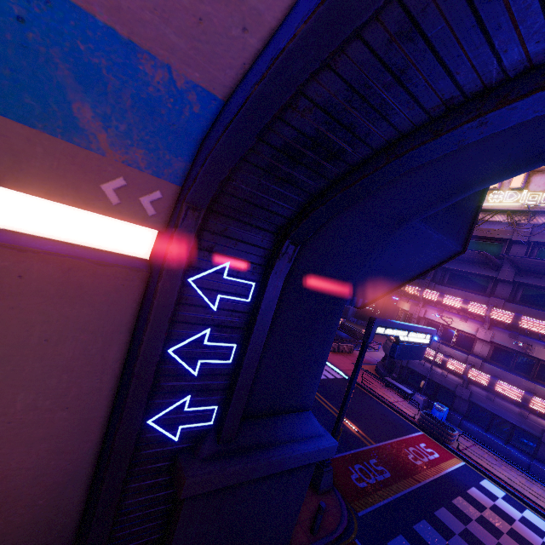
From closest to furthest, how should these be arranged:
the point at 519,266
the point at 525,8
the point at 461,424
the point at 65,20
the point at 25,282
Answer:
the point at 525,8 < the point at 65,20 < the point at 25,282 < the point at 519,266 < the point at 461,424

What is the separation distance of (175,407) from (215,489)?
1950 mm

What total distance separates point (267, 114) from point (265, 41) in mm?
658

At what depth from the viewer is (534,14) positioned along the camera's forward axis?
228 centimetres

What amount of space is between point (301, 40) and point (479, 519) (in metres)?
18.8

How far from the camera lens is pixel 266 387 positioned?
673cm

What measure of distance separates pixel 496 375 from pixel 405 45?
2429cm

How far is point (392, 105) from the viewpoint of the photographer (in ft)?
10.9

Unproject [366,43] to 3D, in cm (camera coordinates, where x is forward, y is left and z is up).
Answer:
(265, -92, 224)

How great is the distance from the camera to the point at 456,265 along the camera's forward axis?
23016 mm

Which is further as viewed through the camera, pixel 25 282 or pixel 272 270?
pixel 272 270

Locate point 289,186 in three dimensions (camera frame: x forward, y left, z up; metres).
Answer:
(4.72, -0.29, 1.48)

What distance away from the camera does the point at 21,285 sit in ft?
13.6

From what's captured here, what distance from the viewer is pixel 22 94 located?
3.11 metres

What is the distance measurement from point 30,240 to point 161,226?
1914 mm

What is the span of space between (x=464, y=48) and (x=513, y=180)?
23.4 m

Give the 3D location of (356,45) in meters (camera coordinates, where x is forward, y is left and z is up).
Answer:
(2.68, -0.83, 2.23)

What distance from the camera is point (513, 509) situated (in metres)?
13.6

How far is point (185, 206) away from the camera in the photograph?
4305 millimetres

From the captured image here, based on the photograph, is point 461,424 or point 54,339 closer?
point 54,339

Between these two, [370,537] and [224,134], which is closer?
[224,134]

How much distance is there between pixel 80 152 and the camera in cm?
368

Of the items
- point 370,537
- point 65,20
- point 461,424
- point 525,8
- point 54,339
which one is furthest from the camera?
point 461,424
